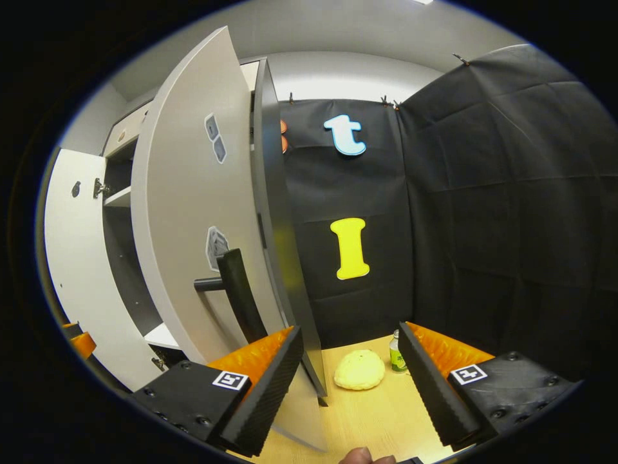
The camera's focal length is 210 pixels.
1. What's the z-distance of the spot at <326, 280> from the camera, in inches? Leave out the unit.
39.2
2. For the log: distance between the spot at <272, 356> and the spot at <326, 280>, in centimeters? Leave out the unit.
92.5
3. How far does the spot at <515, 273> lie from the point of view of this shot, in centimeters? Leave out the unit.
42.1
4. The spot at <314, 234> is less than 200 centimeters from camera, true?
yes
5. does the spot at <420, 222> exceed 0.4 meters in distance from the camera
yes
